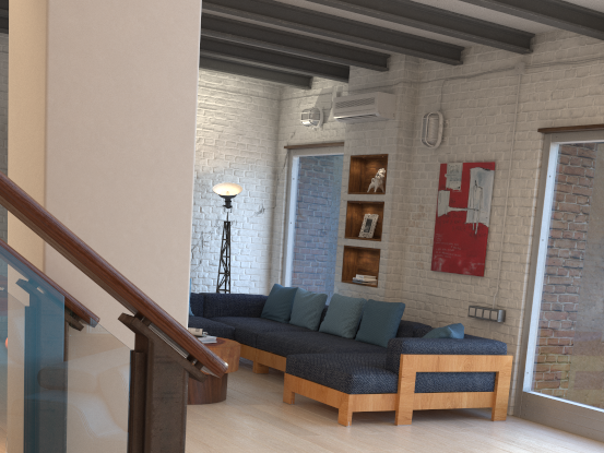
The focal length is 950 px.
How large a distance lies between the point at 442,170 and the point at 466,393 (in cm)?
229

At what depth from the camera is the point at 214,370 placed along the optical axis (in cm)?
205

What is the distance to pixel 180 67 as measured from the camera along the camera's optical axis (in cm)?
307

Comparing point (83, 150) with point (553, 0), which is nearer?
point (83, 150)

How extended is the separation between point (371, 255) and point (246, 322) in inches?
56.2

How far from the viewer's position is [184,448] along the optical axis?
6.66 ft

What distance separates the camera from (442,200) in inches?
342

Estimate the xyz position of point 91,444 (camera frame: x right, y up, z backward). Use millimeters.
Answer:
(-438, -447, -1973)

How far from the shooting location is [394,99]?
30.2 feet

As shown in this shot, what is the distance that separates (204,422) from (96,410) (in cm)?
468

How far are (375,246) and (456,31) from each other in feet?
8.21

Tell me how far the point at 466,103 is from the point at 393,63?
3.38 feet

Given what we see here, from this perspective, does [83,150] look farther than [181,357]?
Yes

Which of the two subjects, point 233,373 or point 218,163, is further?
point 218,163

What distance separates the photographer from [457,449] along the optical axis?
6.21m

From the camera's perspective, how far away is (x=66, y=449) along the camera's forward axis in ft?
6.40

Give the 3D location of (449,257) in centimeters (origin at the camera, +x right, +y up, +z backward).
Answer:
(130, -26, -853)

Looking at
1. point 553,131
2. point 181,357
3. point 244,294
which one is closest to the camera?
point 181,357

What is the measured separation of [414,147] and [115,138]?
644cm

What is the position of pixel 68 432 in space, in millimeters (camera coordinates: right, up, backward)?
(-477, -417, -1951)

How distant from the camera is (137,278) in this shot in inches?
119

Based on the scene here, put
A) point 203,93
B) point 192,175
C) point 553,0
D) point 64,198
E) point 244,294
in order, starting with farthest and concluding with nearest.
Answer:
point 203,93
point 244,294
point 553,0
point 192,175
point 64,198

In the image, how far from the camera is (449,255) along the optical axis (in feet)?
28.0
